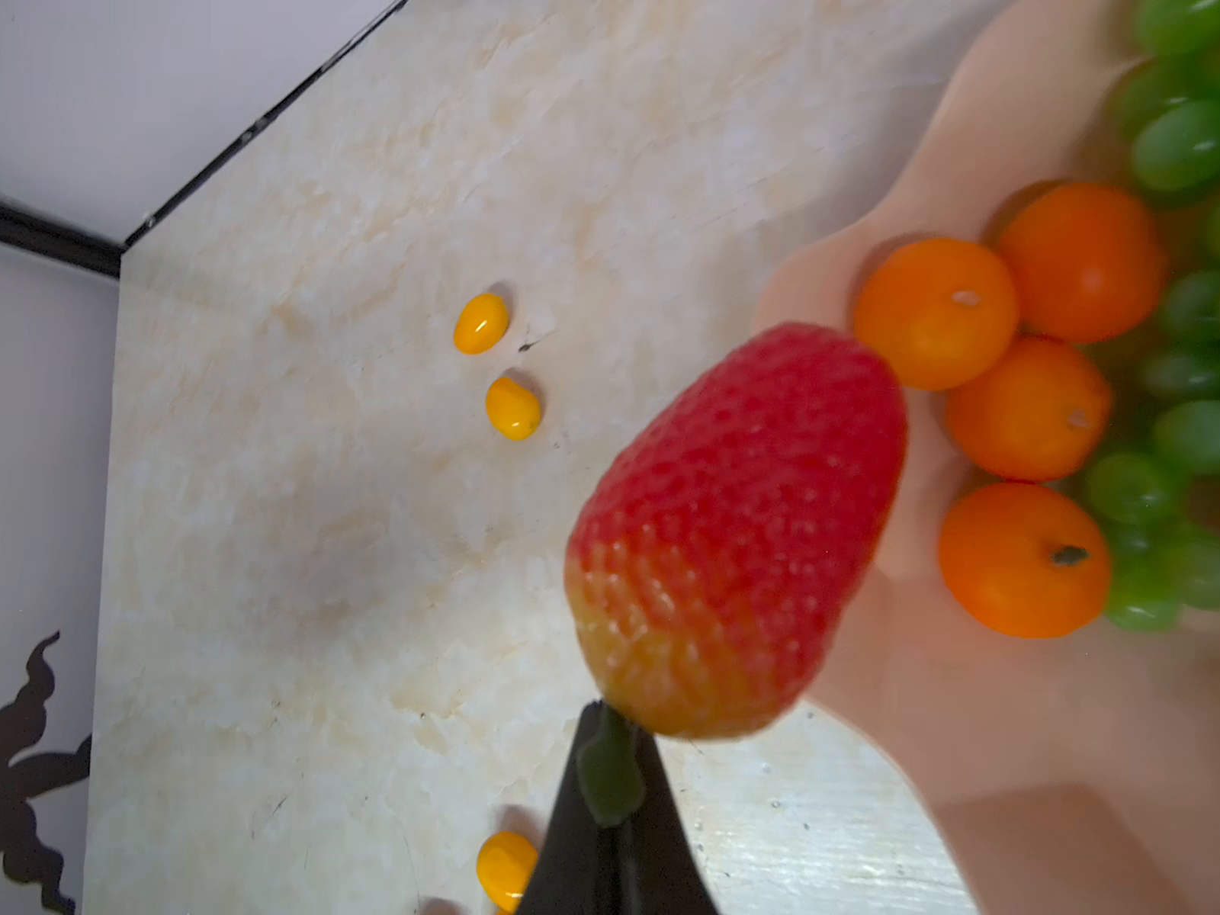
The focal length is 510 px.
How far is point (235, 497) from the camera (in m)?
0.428
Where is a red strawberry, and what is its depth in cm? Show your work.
Location: (722, 541)
Edges: (611, 468), (857, 584)
Size in pixels = √((857 − 611)² + (584 − 468)²) = 272 px
Real size ≈ 4.2 cm
Distance from the camera = focal length × real size ÷ size in pixels = 510 × 4.2 ÷ 272 = 7.9 cm
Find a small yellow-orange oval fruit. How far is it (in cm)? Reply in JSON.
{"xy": [514, 411], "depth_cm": 27.6}
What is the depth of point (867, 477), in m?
0.078
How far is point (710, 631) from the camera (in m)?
0.070
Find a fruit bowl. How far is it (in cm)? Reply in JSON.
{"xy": [1103, 795], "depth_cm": 14.5}
